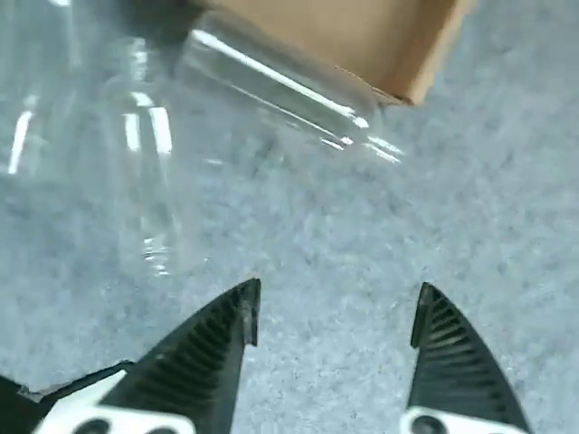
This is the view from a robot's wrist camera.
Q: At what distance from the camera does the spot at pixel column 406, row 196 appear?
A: 9.3 inches
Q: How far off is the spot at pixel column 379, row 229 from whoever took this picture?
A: 9.5 inches
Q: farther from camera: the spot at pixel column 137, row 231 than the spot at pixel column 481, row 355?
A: yes
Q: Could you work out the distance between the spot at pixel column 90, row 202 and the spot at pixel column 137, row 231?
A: 1.2 inches
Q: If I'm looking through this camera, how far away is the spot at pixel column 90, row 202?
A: 8.8 inches
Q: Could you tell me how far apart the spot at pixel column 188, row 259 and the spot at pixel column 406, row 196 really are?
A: 5.2 inches
